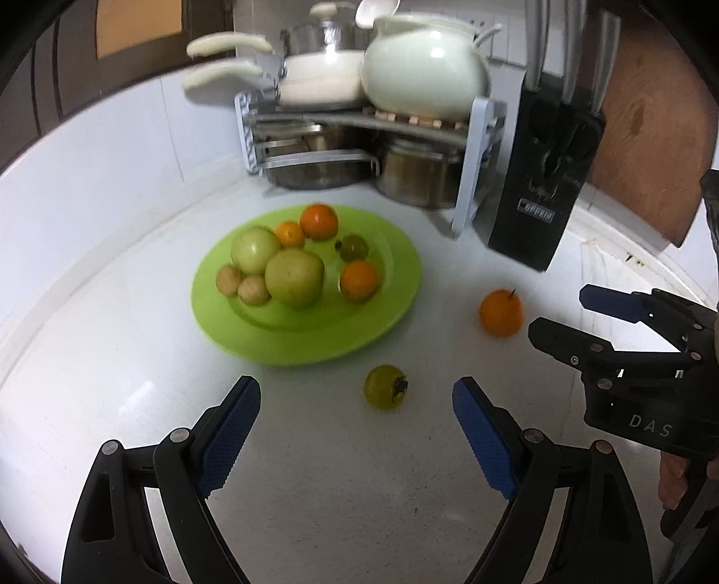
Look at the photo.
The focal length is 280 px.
What gripper opening do I need for the small round yellow-green fruit?
Options: 0.052 metres | 0.027 metres
-> 0.027 metres
Please report the distance between the lens and the white counter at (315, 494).
Options: 0.140 metres | 0.064 metres
-> 0.140 metres
Which has more distance from the camera: the lime-green plastic plate or the small round yellow-green fruit?
Options: the small round yellow-green fruit | the lime-green plastic plate
-> the lime-green plastic plate
